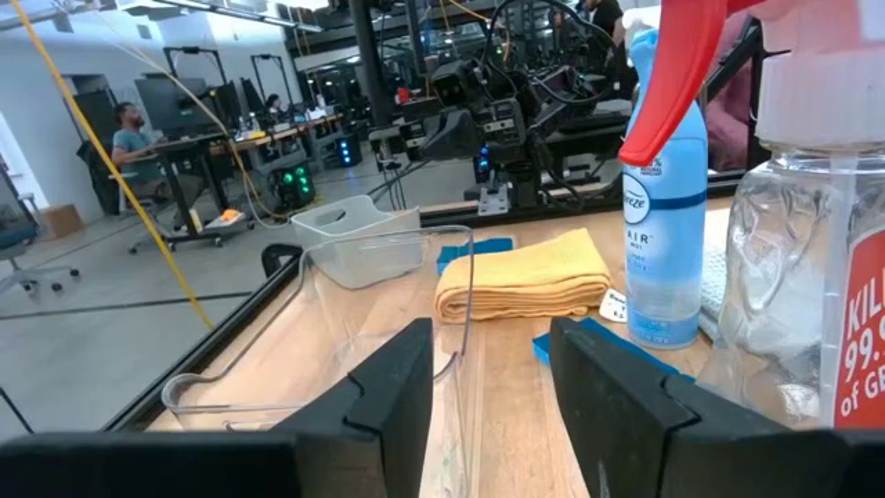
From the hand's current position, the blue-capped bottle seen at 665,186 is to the right.
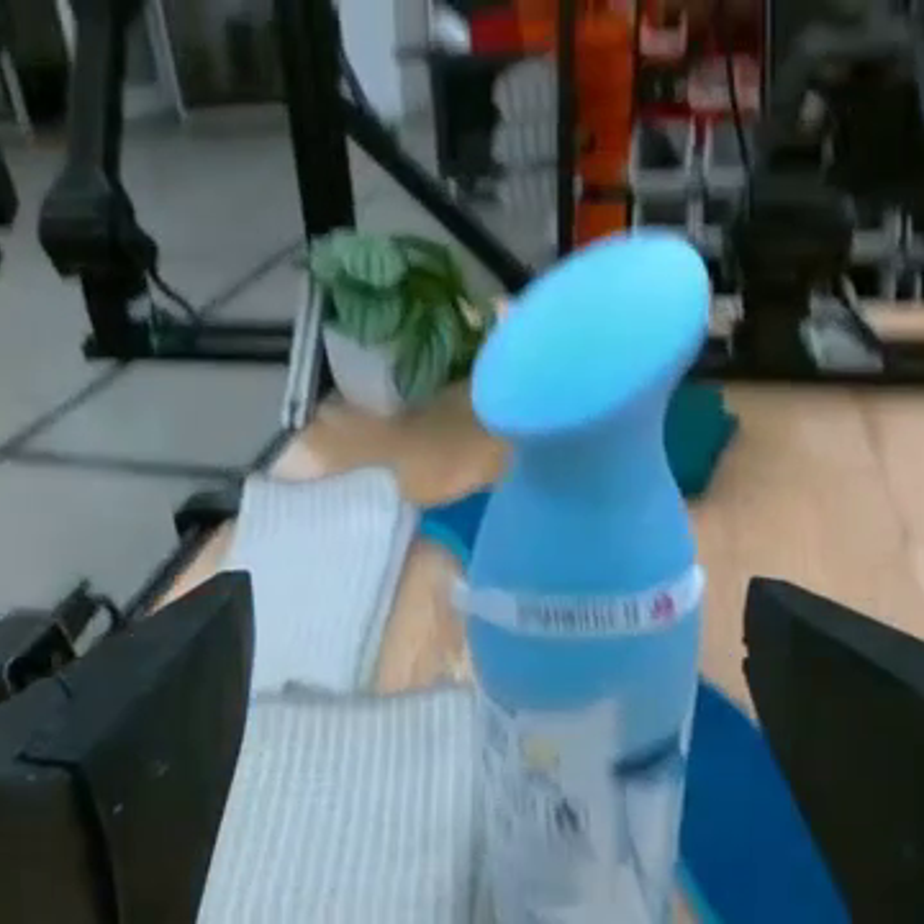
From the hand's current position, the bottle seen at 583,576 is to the right.
